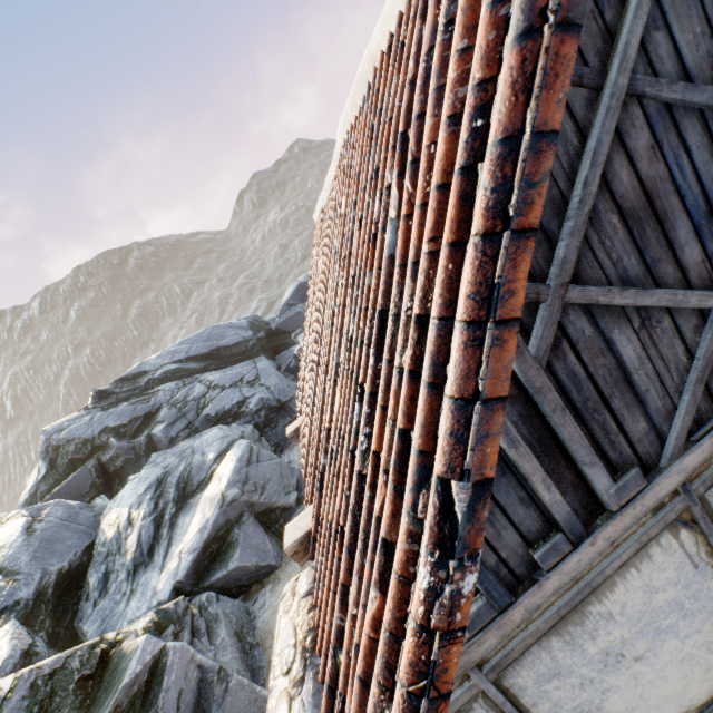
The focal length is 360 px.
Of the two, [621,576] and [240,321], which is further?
[240,321]

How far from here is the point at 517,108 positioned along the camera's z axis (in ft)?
2.73

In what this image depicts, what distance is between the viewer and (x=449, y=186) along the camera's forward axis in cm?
120

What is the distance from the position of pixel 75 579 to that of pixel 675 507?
44.7 ft

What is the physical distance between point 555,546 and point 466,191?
1.78 metres

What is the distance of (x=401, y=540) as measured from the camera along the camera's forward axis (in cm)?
119

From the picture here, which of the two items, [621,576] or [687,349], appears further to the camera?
[621,576]

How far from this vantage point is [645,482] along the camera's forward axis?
1.85 metres

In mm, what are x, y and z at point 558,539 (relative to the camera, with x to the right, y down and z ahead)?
(1024, 928, 1806)

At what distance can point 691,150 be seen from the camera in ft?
5.41

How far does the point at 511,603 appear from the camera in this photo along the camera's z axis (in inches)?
72.0

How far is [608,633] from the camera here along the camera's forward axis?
242 centimetres

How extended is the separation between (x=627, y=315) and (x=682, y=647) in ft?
8.75

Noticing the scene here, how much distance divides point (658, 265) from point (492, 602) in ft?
6.07

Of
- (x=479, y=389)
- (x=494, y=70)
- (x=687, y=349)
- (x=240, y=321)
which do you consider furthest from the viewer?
(x=240, y=321)

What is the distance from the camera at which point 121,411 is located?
56.3ft

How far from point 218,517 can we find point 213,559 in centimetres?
97

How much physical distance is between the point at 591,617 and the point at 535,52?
3.10 metres

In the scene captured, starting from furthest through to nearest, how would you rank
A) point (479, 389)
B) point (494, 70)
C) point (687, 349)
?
point (687, 349) > point (494, 70) > point (479, 389)

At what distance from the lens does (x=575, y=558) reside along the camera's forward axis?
185cm

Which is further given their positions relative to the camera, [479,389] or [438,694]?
[438,694]

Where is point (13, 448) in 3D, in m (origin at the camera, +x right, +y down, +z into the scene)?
(-64.74, 17.37, 67.38)

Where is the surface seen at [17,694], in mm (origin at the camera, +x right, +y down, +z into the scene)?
(-4074, 4060, 4281)
